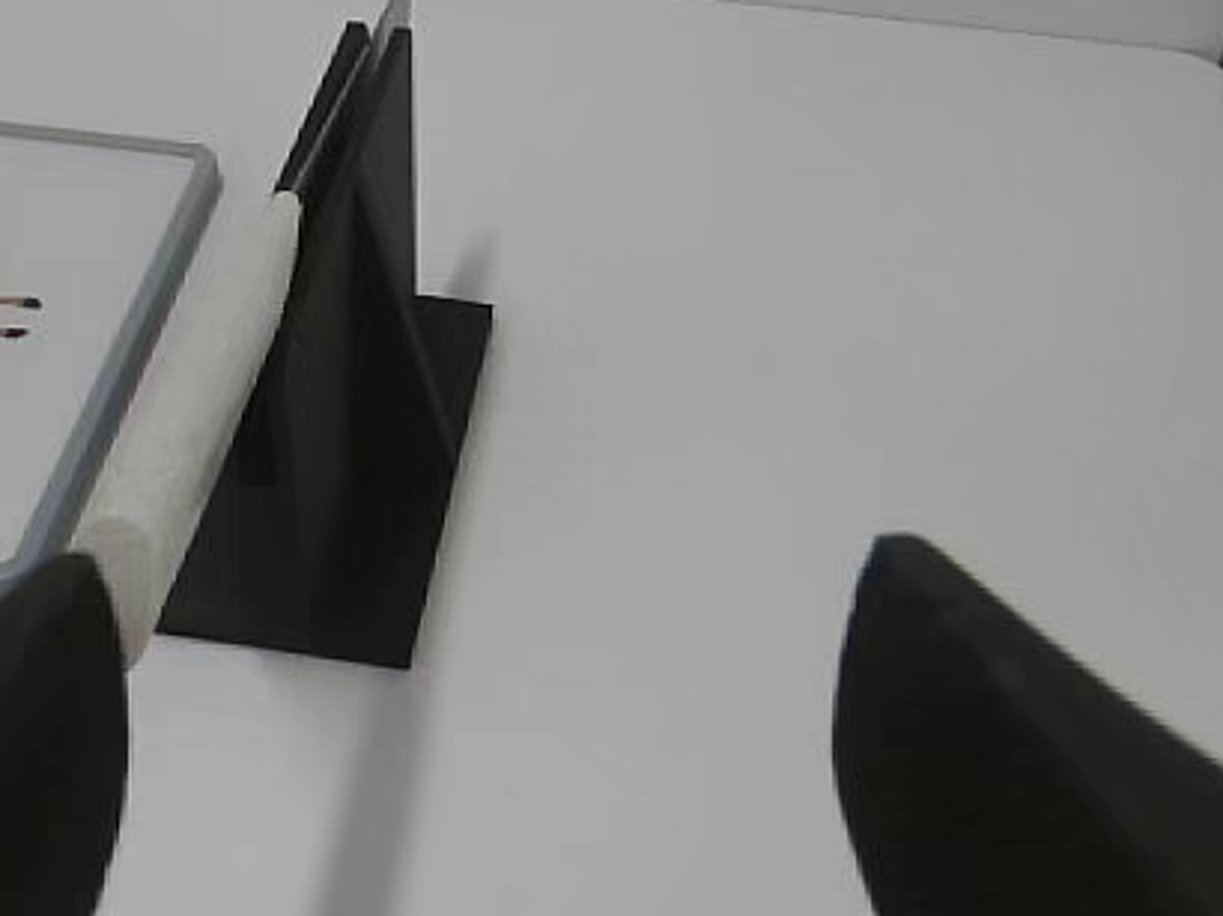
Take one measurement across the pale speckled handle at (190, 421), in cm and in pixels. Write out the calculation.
Real size ≈ 2.1 cm
Edge pixels: (134, 398), (230, 438)
Size in pixels = √((230 - 134)² + (438 - 398)²) = 104 px
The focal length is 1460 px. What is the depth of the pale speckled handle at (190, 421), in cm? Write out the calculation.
Distance from the camera = focal length × real size / size in pixels = 1460 × 2.1 / 104 = 29.5 cm
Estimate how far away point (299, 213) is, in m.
0.364
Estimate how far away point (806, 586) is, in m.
0.456
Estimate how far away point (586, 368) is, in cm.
52.0
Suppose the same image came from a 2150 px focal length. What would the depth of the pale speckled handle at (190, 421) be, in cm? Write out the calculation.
Distance from the camera = focal length × real size / size in pixels = 2150 × 2.1 / 104 = 43.4 cm
